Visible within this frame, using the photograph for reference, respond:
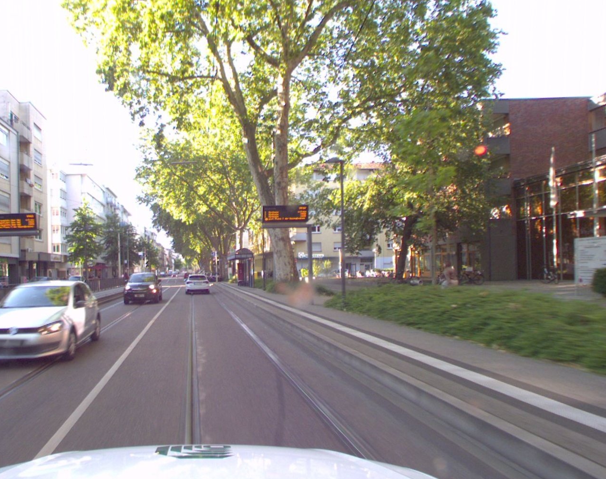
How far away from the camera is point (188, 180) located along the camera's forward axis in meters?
46.4

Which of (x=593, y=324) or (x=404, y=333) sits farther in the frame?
(x=404, y=333)

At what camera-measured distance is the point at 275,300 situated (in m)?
18.8

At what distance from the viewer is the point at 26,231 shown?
47.3 feet

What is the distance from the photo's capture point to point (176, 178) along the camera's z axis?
5152 cm

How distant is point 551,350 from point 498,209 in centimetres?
3181

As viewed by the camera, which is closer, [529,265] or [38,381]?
[38,381]

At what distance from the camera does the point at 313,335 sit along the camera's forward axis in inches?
352

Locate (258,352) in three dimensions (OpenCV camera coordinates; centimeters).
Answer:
(-88, 209, 858)

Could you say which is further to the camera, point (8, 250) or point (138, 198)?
point (138, 198)

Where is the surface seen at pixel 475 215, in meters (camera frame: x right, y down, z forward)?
(10.62, -1.40, 34.29)

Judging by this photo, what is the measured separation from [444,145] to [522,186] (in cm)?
3029

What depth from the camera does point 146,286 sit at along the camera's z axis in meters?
22.3

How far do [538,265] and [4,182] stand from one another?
4293 cm

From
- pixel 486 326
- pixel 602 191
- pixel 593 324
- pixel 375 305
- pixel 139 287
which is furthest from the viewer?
pixel 602 191

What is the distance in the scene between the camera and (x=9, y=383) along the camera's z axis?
18.7ft

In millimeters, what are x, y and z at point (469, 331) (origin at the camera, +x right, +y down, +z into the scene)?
(2657, 1558, 8689)

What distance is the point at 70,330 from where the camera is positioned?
7.64 m

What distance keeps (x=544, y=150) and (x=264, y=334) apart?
35190mm

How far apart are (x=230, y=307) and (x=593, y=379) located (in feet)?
49.2

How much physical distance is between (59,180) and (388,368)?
68.1m

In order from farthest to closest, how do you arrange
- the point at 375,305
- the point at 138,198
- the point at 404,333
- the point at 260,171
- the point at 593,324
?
the point at 138,198 > the point at 260,171 > the point at 375,305 > the point at 404,333 > the point at 593,324

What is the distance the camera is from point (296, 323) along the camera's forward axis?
10464 mm
